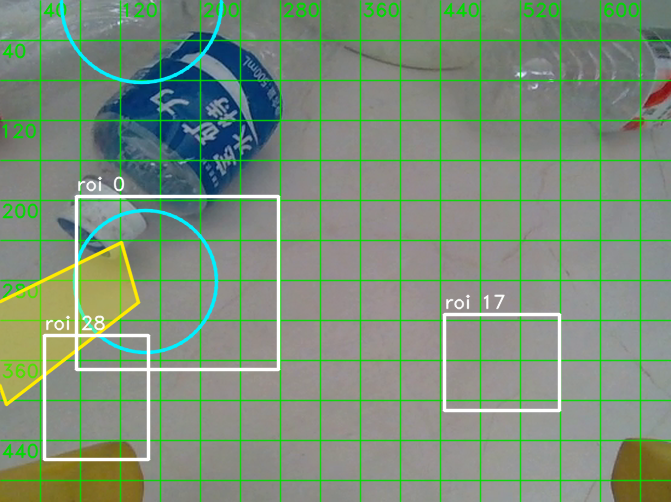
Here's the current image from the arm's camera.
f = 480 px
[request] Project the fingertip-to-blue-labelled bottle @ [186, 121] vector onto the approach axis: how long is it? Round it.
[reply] 5 inches
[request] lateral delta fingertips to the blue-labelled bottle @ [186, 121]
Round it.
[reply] 3 inches left
